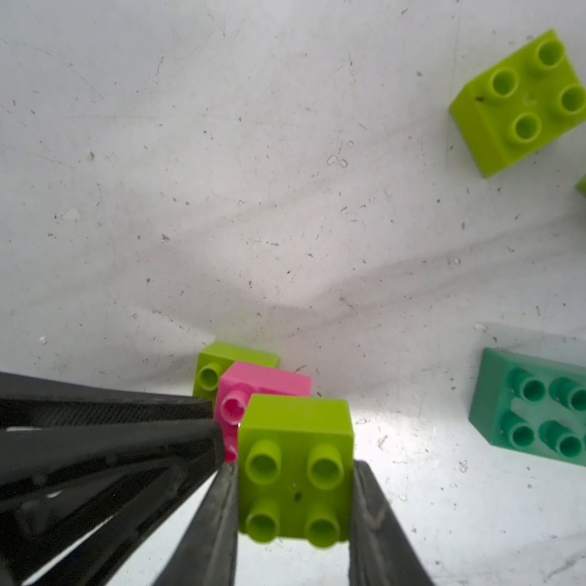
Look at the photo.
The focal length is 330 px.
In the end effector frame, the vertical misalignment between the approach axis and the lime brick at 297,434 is 17 mm up.
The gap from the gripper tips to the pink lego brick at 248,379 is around 36 mm.
